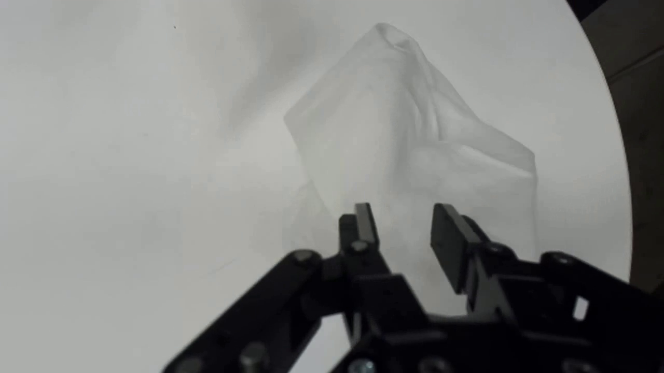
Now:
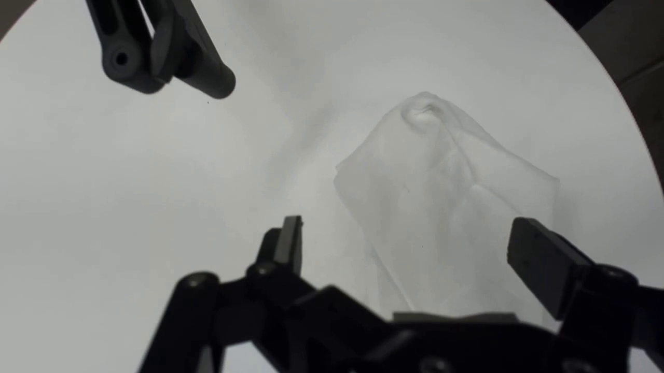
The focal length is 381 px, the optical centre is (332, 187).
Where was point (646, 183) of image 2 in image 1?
[614, 174]
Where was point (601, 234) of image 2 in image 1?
[560, 220]
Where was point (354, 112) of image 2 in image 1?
[327, 59]
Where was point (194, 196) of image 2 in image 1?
[145, 125]
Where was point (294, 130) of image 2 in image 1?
[262, 69]
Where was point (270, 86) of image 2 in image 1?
[242, 18]
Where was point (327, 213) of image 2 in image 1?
[283, 162]
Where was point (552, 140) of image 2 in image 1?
[527, 116]
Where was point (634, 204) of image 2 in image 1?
[598, 193]
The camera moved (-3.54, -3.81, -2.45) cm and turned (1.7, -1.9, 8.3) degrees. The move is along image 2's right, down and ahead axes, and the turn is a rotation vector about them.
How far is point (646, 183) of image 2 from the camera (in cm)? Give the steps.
Same point in image 1: (614, 174)
Lens distortion: small
Corrected for the turn = (614, 174) rotated by (-1.7, 1.9, -8.3) degrees = (629, 143)
Disparity in y = 143 − 183 = -40 px
Pixels from centre = 143 − 187 = -44 px
Depth = (focal length × move down − pixels from centre × move ahead) ÷ disparity = (381 × (-3.81) − (-44) × (-2.45)) ÷ (-40) = (-1451.61 − 107.8) ÷ (-40) = -1559.41 ÷ (-40) = 39.0 cm
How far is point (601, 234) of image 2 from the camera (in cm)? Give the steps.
Same point in image 1: (560, 220)
Lens distortion: small
Corrected for the turn = (560, 220) rotated by (-1.7, 1.9, -8.3) degrees = (581, 197)
Disparity in y = 197 − 234 = -37 px
Pixels from centre = 197 − 187 = 10 px
Depth = (focal length × move down − pixels from centre × move ahead) ÷ disparity = (381 × (-3.81) − 10 × (-2.45)) ÷ (-37) = (-1451.61 − (-24.5)) ÷ (-37) = -1427.11 ÷ (-37) = 38.6 cm
